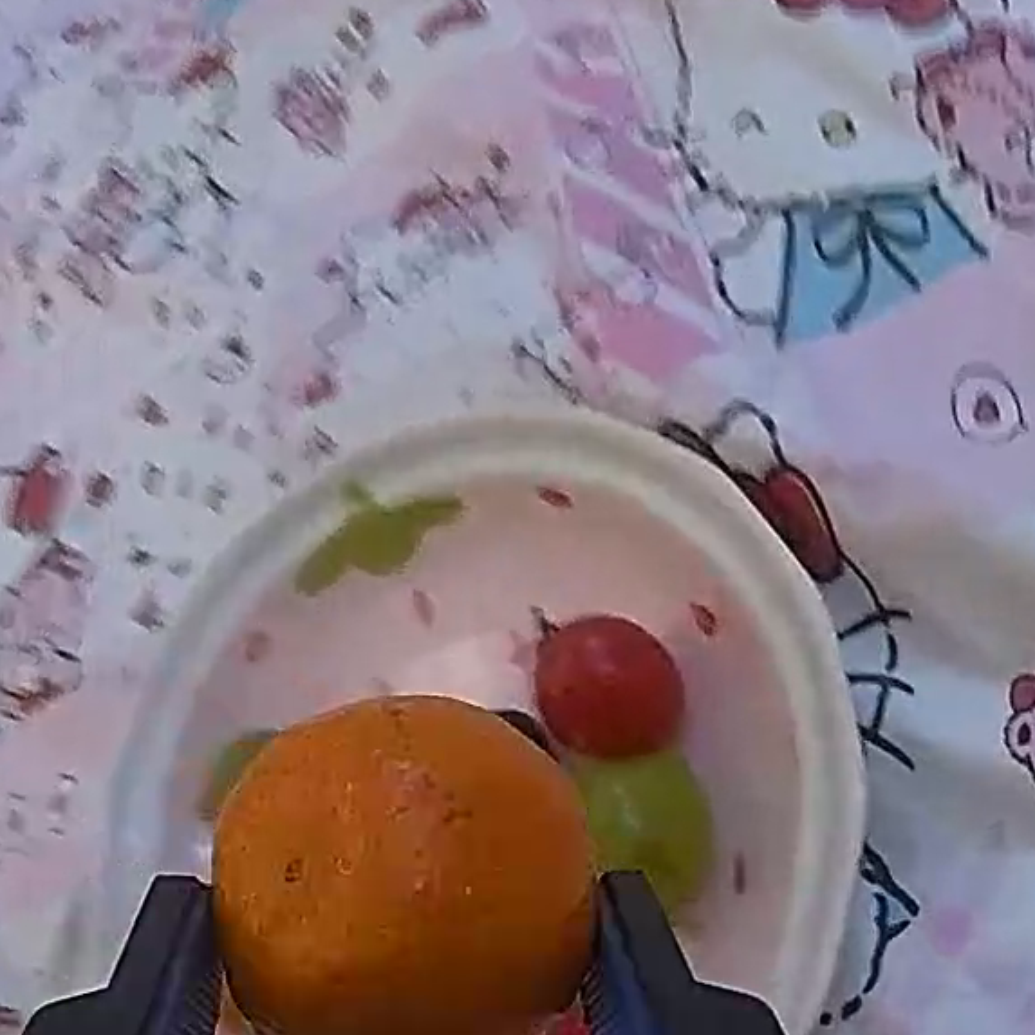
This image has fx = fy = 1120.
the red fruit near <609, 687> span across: 0.03 m
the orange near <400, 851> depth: 0.11 m
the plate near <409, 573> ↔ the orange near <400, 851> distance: 0.18 m
